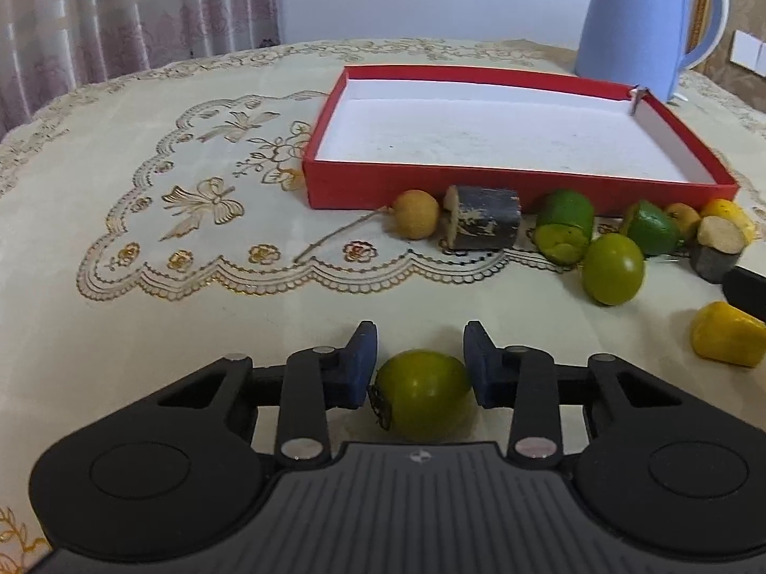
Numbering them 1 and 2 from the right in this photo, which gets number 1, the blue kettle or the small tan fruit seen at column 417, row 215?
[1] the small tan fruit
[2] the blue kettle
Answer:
2
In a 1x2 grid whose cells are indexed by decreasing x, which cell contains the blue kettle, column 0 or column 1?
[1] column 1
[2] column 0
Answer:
2
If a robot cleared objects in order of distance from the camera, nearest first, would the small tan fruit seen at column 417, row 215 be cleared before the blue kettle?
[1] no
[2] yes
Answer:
2
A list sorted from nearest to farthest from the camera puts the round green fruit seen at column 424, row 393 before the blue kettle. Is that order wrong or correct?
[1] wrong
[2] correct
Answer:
2
